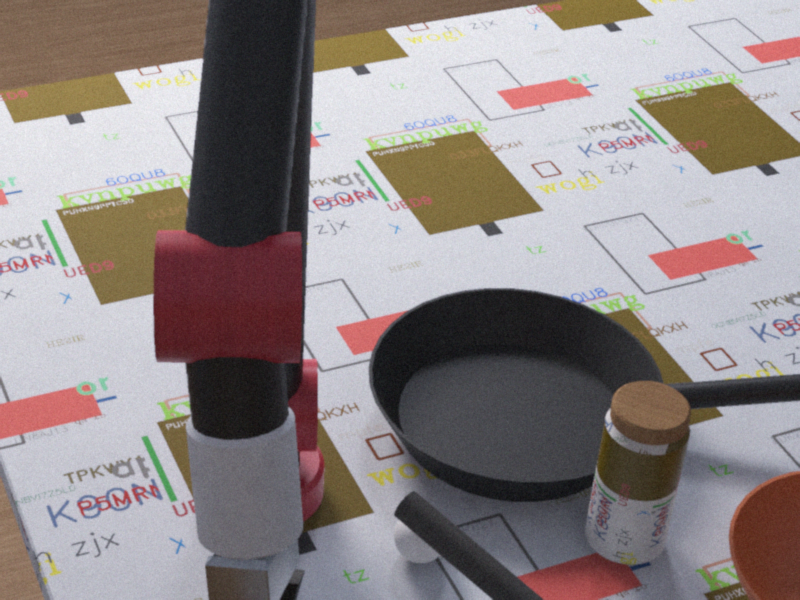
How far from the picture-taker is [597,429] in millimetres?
1325

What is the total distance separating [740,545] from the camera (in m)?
1.181

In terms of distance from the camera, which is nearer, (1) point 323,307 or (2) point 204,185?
(2) point 204,185

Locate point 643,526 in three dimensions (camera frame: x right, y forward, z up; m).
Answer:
(0.177, 1.181, -0.165)

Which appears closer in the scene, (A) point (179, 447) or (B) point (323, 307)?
(A) point (179, 447)

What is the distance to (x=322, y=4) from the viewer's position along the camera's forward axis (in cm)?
369.3

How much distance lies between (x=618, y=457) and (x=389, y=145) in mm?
596

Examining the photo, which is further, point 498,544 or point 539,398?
point 539,398

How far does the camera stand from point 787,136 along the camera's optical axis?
5.631 ft

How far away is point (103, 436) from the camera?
4.230 feet

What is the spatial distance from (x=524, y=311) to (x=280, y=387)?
0.578 metres

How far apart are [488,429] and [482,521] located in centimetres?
10.1

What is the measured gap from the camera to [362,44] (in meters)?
1.820

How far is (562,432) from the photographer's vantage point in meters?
1.319

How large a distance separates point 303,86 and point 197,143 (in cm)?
14.9

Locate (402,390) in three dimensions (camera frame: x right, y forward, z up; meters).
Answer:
(0.002, 1.347, -0.075)

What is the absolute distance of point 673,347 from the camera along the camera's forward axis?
55.98 inches

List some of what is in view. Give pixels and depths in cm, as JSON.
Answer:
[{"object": "pan", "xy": [521, 389], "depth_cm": 135.9}]
